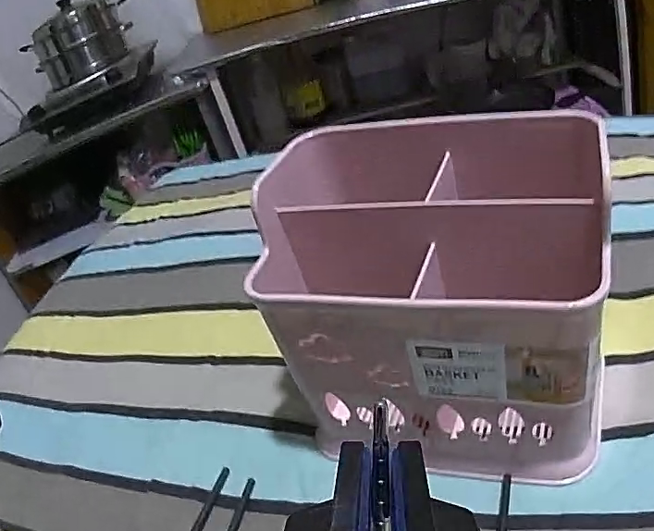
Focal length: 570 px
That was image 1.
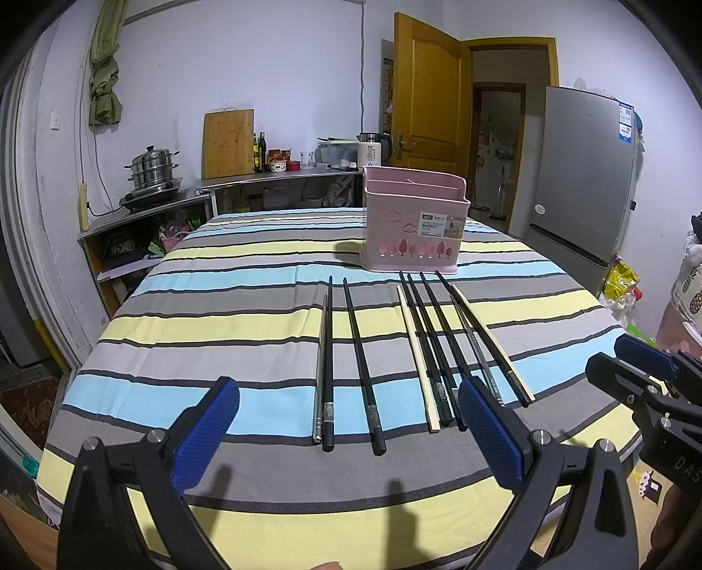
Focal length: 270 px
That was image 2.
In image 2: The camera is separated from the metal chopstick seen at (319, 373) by 0.217m.
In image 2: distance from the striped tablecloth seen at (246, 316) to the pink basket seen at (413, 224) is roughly 0.238m
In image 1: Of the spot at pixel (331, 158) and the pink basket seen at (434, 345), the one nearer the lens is the pink basket seen at (434, 345).
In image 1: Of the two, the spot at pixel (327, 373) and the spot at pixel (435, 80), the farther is the spot at pixel (435, 80).
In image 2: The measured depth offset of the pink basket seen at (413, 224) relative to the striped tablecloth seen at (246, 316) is 0.061m.
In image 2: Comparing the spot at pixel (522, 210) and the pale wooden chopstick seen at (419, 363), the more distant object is the spot at pixel (522, 210).
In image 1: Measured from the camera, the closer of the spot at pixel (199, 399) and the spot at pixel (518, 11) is the spot at pixel (199, 399).
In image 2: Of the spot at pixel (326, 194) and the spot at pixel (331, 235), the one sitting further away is the spot at pixel (326, 194).
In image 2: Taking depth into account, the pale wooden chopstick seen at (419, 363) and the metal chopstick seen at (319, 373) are 0.087m apart.
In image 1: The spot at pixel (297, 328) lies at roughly 0.237m from the camera.
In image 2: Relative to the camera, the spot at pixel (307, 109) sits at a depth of 1.459m.
